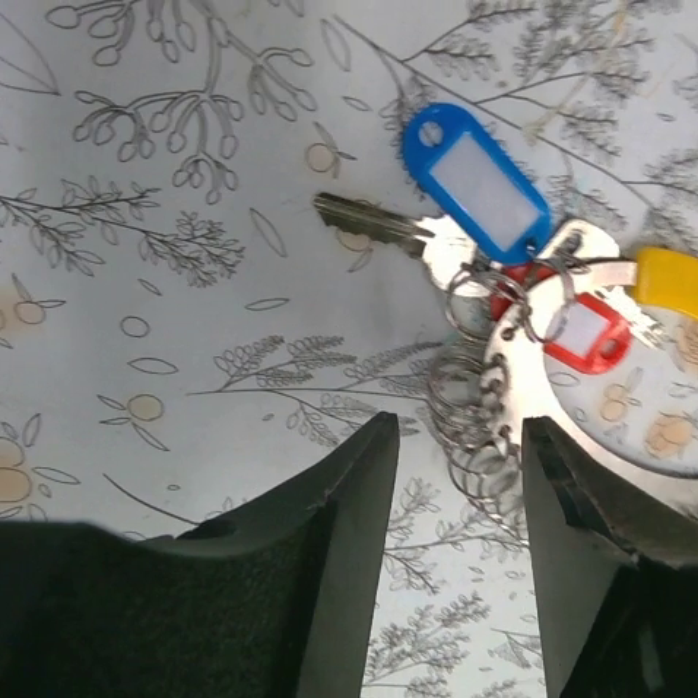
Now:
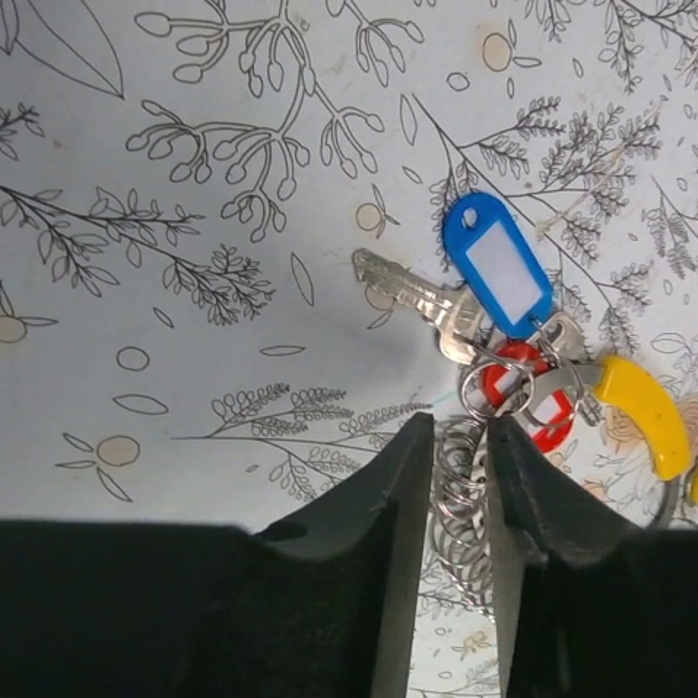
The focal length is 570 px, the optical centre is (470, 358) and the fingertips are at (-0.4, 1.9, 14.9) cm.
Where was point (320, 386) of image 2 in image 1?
[314, 334]
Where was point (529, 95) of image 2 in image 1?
out of view
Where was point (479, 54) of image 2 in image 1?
out of view
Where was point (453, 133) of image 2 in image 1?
[392, 47]
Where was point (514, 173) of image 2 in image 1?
[480, 73]
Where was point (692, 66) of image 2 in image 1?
out of view
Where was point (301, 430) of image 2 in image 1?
[306, 378]
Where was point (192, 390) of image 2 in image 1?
[193, 350]
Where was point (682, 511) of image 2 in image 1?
out of view
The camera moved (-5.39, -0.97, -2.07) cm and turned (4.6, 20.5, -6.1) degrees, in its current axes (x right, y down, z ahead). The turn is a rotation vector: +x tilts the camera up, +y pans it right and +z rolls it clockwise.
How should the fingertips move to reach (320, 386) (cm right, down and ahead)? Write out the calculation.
Same point in image 1: (314, 334)
Lens distortion: small
Without the rotation = (314, 334) rotated by (-4.6, -20.5, 6.1) degrees = (61, 348)
Disparity in x = 61 - 320 = -259 px
Pixels from centre = 61 - 470 = -409 px
Depth = (focal length · move right - pixels from centre · move ahead) / disparity = (570 · (-5.39) - (-409) · (-2.07)) / (-259) = (-3072.3 - 846.63) / (-259) = -3918.93 / (-259) = 15.1 cm
Right of the camera = (x - centre x) · depth / focal length = (320 - 470) · 15.1 / 570 = -4.0 cm
Down from the camera = (y - centre y) · depth / focal length = (386 - 358) · 15.1 / 570 = 0.7 cm
From the fingertips = (right, down, depth) - fingertips = (-4.0, 0.7, 15.1) - (-0.4, 1.9, 14.9) = (-3.6, -1.2, 0.2) cm
Between the fingers? maybe
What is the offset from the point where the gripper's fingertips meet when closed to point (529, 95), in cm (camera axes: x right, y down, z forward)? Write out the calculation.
Same point in image 1: out of view, so can't triangulate
Estimated depth ≈ 15.5 cm
Right of the camera = (x - centre x) · depth / focal length = (529 - 470) · 15.5 / 570 = 1.6 cm
Down from the camera = (y - centre y) · depth / focal length = (95 - 358) · 15.5 / 570 = -7.2 cm
From the fingertips = (right, down, depth) - fingertips = (1.6, -7.2, 15.5) - (-0.4, 1.9, 14.9) = (2.0, -9.1, 0.6) cm
Between the fingers? no
